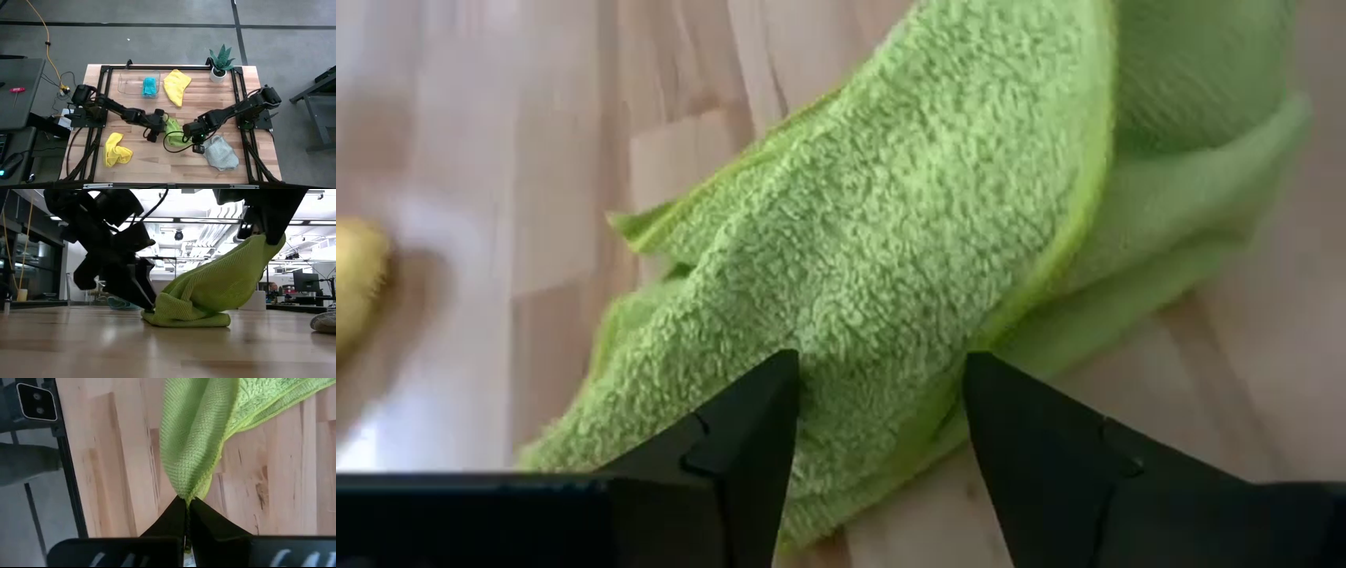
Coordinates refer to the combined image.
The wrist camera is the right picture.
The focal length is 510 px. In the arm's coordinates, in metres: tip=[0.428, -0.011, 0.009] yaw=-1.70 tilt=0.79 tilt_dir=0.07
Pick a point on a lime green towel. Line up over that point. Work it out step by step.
Lime green towel: pixel (875, 284)
Going straight down, the gripper lands at: (891, 378)
Error right in the image ≈ -0.001 m
Error up in the image ≈ 0.015 m
Image right, in the arm's axes = (cos(yaw), sin(yaw)) = (cos(-1.70), sin(-1.70)) = (-0.129, -0.992)
Image up, in the arm's axes = (-sin(yaw), cos(yaw)) = (0.992, -0.129)
Move = error right × image right + error up × image up = -0.001 × (-0.129, -0.992) + 0.015 × (0.992, -0.129) = (0.015, -0.001) m
Target = tip + move = (0.428, -0.011) + (0.015, -0.001) = (0.443, -0.012) m
Length of the move = √(0.015² + (-0.001)²) = 0.015 m
Already lined up (within 0.02 m)? 0.015 < 0.02, so yes
